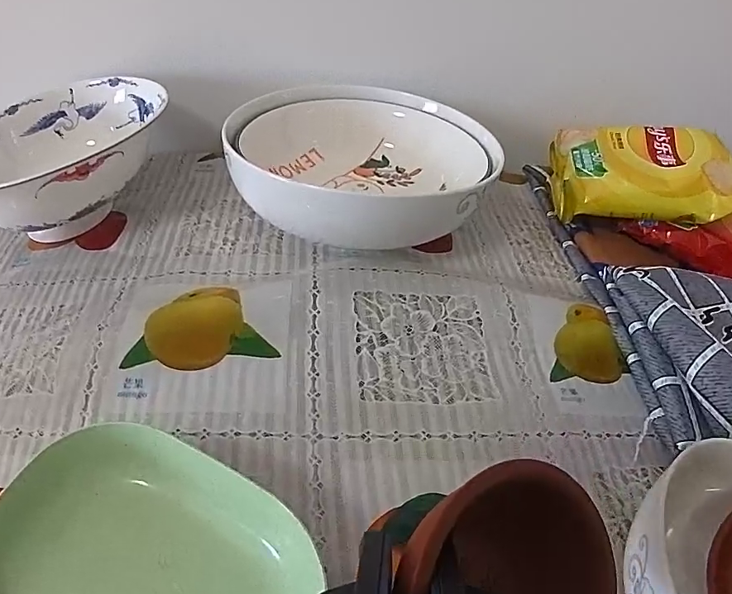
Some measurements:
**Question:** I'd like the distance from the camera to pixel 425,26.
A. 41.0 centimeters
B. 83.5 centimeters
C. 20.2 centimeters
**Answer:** A

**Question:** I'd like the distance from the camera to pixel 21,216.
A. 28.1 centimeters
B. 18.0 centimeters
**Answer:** A

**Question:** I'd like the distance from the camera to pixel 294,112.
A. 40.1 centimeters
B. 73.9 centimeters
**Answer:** A

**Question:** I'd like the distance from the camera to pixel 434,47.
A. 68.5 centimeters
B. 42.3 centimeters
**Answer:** B

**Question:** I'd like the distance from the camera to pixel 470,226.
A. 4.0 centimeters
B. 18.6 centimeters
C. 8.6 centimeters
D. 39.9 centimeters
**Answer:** D

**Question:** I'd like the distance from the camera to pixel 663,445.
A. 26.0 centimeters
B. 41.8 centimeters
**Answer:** A

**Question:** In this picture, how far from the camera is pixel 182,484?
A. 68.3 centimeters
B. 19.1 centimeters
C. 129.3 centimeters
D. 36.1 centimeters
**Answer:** B

